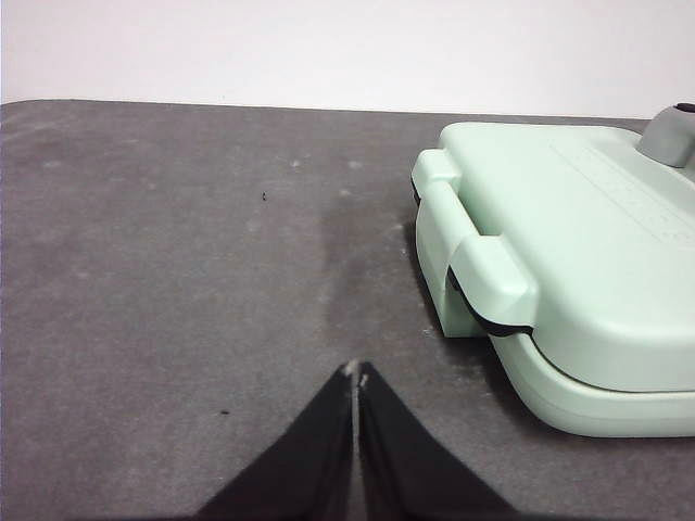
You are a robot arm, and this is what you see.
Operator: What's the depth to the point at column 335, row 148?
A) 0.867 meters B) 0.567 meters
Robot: B)
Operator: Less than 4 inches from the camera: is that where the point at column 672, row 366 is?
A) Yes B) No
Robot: B)
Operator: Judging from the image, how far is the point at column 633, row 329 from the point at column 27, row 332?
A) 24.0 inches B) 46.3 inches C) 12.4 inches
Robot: C)
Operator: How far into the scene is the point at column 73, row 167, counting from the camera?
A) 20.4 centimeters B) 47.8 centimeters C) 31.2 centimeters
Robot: B)
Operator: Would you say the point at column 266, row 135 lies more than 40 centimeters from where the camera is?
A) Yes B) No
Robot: A)
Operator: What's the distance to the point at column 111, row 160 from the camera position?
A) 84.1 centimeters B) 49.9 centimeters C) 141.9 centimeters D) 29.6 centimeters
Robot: B)
